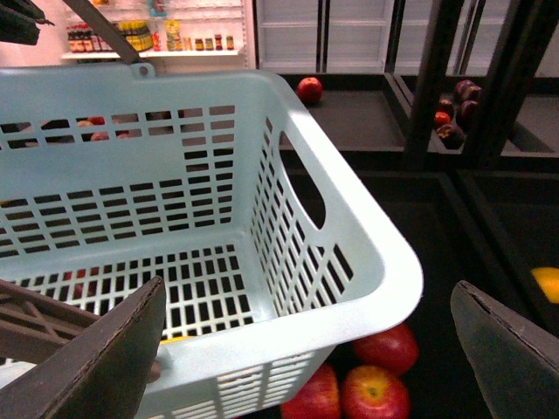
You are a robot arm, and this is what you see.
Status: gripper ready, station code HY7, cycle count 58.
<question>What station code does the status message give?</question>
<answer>HY7</answer>
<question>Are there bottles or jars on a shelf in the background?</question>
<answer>Yes, small bottles or jars stand on a shelf at the back.</answer>
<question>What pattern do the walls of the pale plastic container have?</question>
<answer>Its walls have rows of rounded rectangular slots.</answer>
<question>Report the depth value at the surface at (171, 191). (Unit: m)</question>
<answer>about 0.379 m</answer>
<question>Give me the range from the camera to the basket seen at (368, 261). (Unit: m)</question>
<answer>about 0.182 m</answer>
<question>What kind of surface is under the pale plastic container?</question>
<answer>A black surface</answer>
